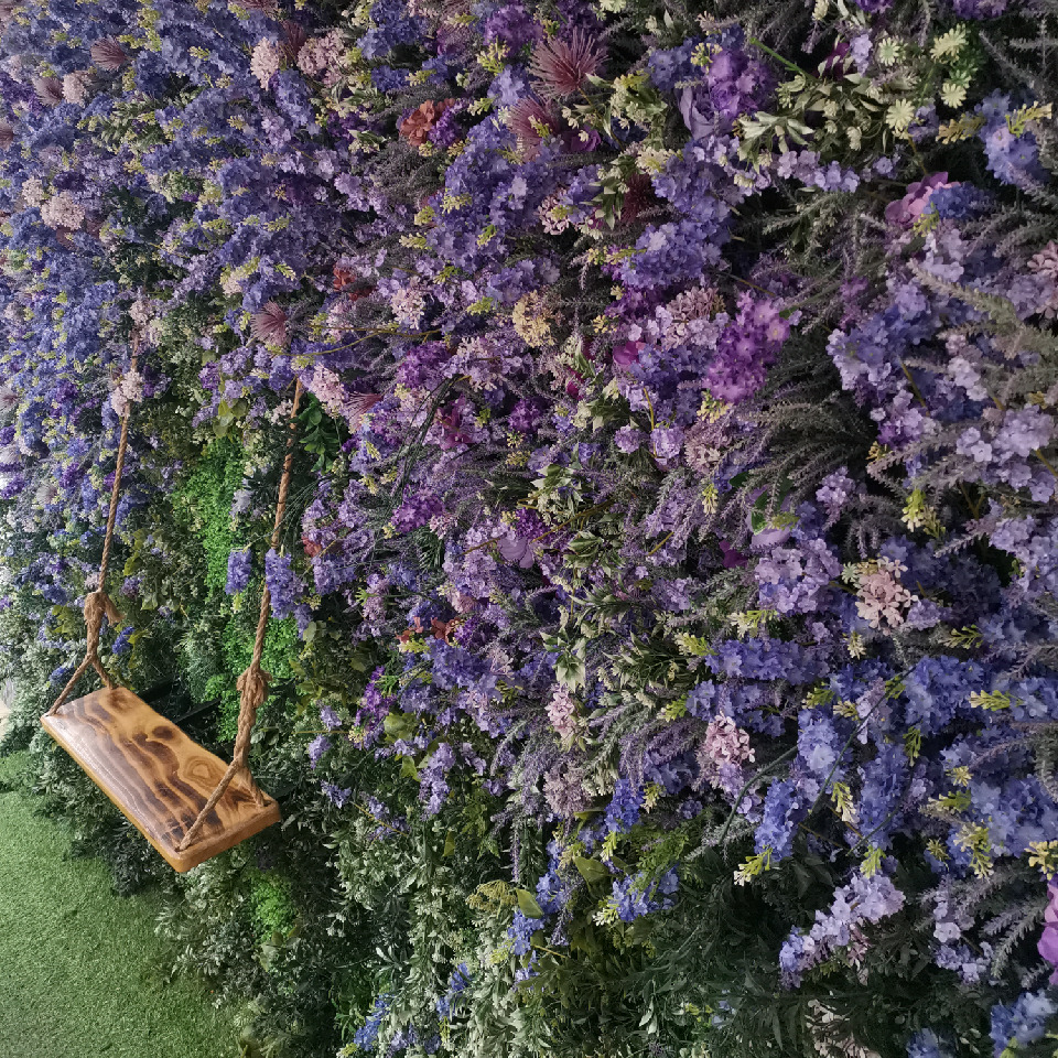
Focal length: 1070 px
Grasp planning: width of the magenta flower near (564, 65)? 0.10 meters.
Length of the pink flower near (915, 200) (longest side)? 0.09 meters.
